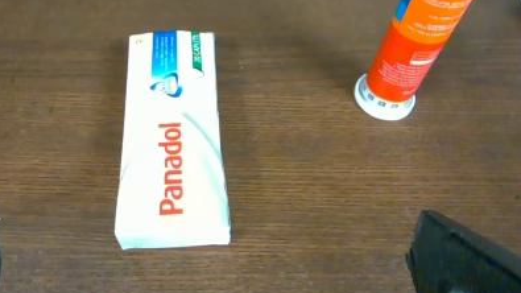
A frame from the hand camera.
To reach the white cap at 384,110, the white Panadol box at 173,214 would have to move horizontally in the image, toward the right.
Vertical direction in the photo, the white Panadol box at 173,214 to the white cap at 384,110: up.
